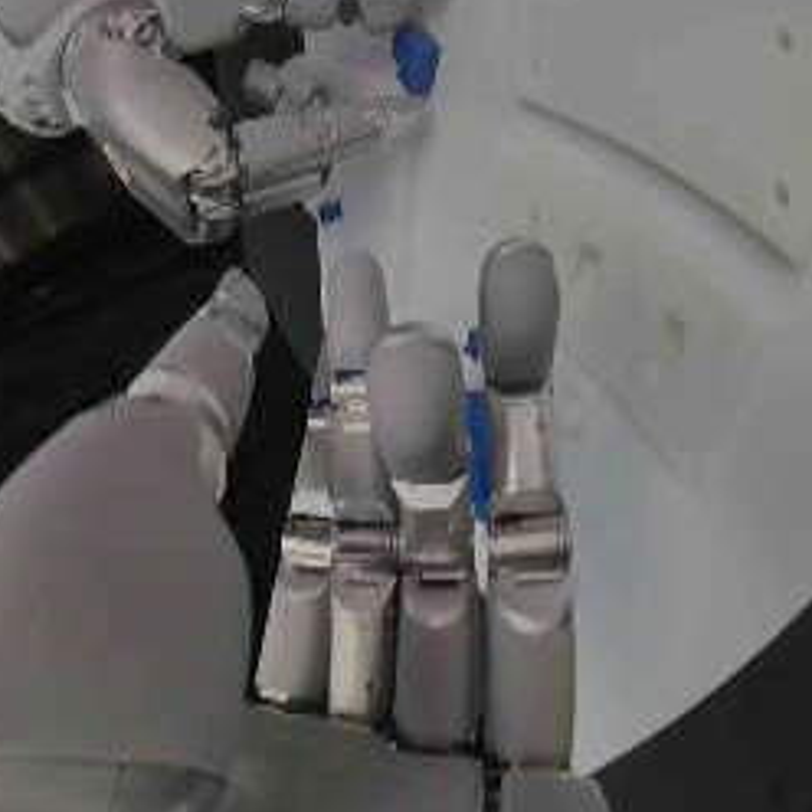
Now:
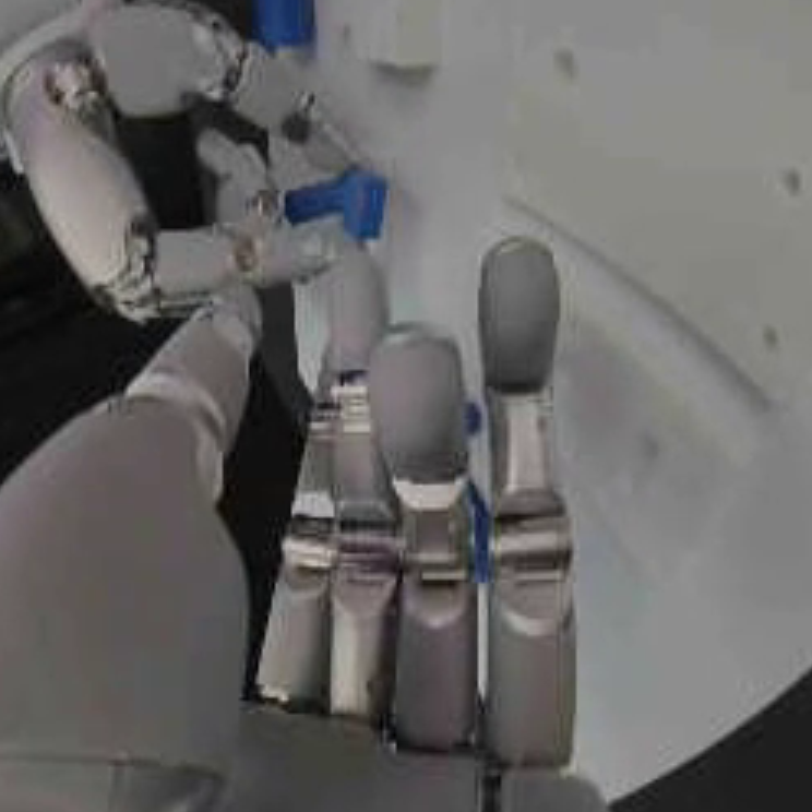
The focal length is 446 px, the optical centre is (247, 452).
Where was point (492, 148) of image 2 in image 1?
[504, 59]
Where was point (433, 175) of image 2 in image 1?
[450, 96]
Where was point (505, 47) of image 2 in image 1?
out of view
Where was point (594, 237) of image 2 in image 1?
[605, 123]
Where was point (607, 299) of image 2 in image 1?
[623, 183]
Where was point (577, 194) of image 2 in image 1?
[587, 85]
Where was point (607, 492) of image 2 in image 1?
[637, 384]
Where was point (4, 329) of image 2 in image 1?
[31, 313]
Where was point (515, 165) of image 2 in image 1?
[527, 70]
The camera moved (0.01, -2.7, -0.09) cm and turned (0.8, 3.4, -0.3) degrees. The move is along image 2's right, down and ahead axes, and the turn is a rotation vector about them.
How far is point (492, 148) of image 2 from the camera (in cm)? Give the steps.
Same point in image 1: (504, 59)
Lens distortion: too large to triangulate
Depth by eye ~ 13.4 cm
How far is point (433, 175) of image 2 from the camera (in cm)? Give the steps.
Same point in image 1: (450, 96)
Lens distortion: too large to triangulate
Depth by eye ~ 16.9 cm
